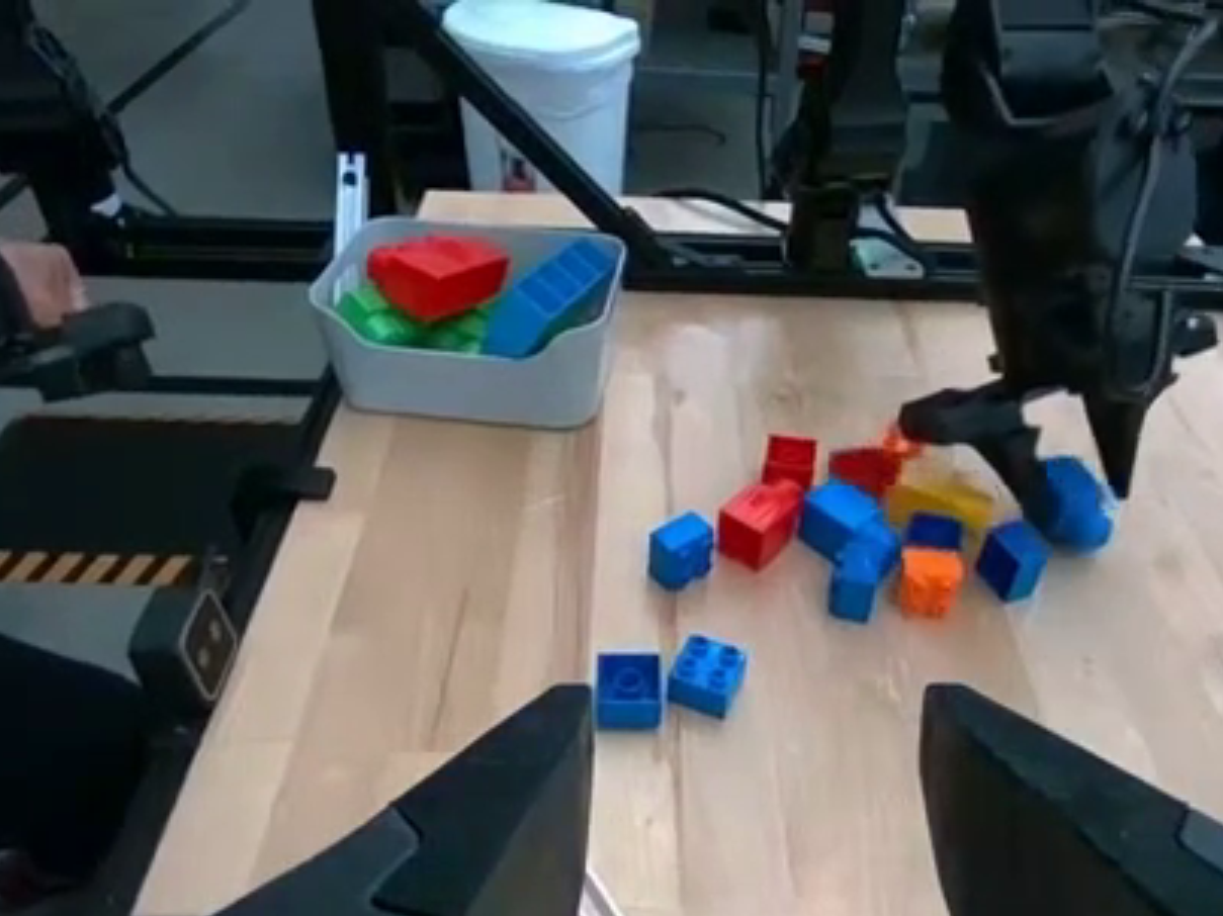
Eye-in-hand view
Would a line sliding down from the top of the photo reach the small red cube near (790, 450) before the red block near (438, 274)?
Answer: no
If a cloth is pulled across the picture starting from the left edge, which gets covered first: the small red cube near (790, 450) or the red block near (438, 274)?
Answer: the red block
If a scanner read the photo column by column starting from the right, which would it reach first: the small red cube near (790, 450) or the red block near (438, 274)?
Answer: the small red cube
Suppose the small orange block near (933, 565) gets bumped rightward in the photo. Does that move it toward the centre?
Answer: no
